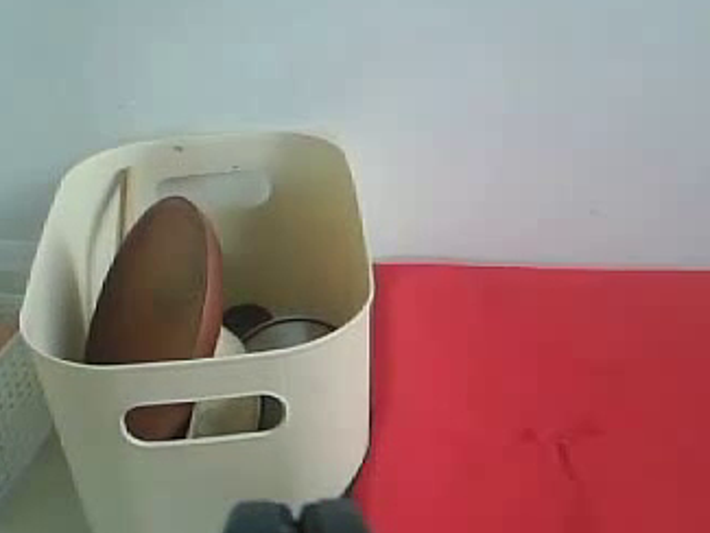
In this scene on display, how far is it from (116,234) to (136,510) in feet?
0.651

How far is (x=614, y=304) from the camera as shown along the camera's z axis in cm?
70.4

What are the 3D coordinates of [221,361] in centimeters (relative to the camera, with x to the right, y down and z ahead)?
(-6.0, 4.3, 48.1)

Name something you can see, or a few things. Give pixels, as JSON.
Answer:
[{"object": "steel cup", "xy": [289, 330]}]

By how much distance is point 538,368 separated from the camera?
66.5 centimetres

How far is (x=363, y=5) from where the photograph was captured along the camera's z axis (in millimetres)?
640

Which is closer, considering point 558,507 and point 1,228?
point 558,507

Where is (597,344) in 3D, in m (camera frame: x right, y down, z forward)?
(0.150, 0.048, 0.680)

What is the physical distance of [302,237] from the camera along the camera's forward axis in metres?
0.713

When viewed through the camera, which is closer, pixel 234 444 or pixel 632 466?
pixel 234 444

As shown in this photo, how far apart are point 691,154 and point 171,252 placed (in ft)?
1.086

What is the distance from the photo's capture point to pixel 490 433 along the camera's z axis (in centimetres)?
62.1

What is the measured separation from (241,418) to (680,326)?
0.996 feet

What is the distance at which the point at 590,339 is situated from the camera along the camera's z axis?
68.3 cm

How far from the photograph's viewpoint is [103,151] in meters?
0.659

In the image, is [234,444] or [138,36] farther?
[138,36]

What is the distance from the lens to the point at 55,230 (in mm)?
588

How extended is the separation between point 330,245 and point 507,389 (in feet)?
0.487
